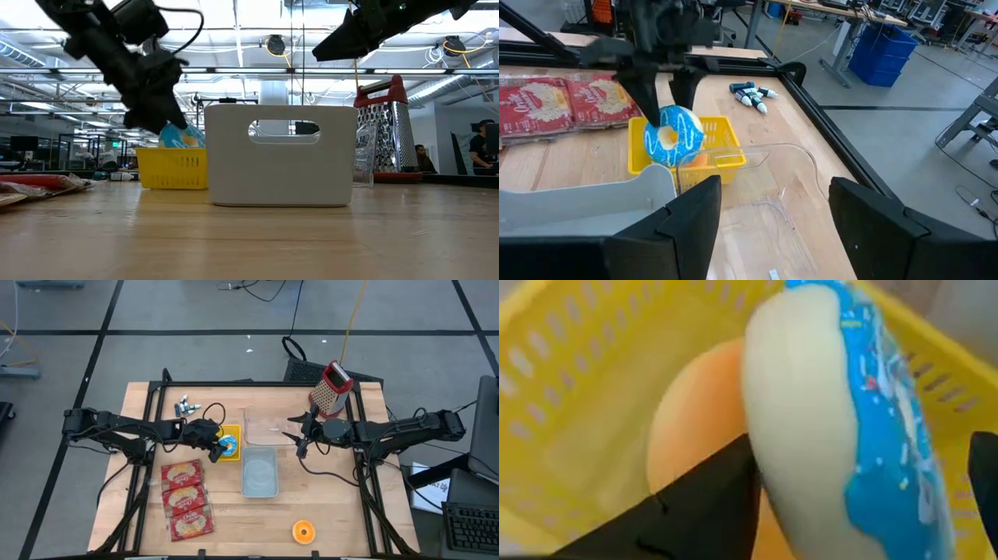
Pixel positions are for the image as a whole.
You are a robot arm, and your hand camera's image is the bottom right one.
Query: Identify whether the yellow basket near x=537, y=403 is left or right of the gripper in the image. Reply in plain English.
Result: Measured against the claw, the yellow basket near x=537, y=403 lies left.
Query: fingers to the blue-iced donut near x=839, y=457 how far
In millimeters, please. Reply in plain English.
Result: The distance from the fingertips to the blue-iced donut near x=839, y=457 is 29 mm.
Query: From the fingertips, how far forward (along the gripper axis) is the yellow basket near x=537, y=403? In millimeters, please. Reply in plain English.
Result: Counting only the direction the gripper points, the yellow basket near x=537, y=403 is ahead of the jaw tips by 40 mm.
